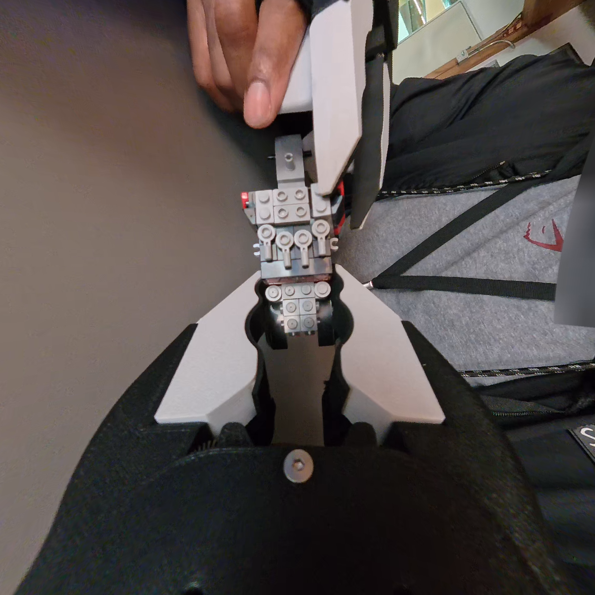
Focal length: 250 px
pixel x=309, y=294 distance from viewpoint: 117 millimetres
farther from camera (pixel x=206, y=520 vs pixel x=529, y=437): pixel x=529, y=437
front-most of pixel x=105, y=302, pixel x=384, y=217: pixel x=105, y=302
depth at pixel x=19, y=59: 93 millimetres
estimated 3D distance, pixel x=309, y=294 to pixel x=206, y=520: 86 millimetres
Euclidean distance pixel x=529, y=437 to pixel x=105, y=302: 318 millimetres
